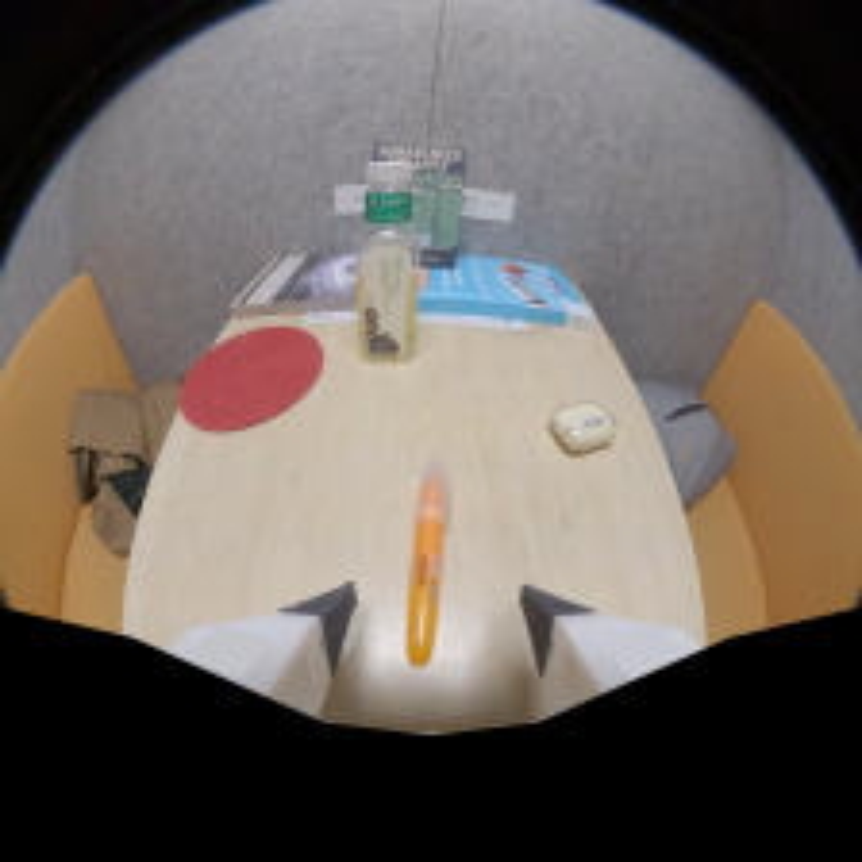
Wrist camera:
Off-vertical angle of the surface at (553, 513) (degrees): 90
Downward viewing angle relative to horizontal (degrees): 48
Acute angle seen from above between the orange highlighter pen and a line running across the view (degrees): 86
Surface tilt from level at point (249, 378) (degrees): 0
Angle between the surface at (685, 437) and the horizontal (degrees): 18
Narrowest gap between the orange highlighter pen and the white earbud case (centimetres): 11.1
